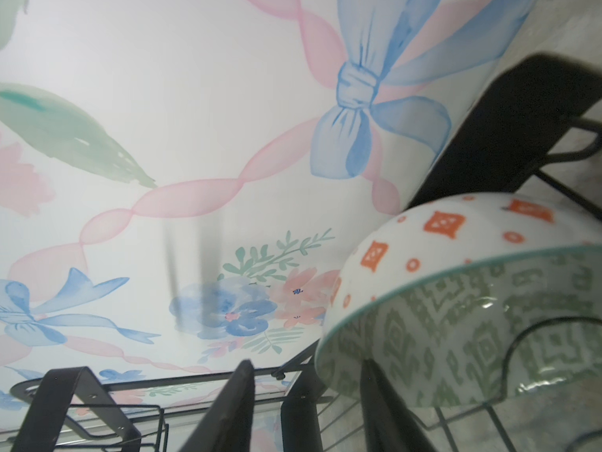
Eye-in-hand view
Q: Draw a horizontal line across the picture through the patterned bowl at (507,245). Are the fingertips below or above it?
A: In the picture, the fingertips are below the patterned bowl at (507,245).
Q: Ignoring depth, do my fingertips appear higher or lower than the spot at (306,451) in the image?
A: The fingertips are higher in the image.
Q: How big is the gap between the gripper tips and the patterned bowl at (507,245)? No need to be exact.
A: The gap is 3 inches.
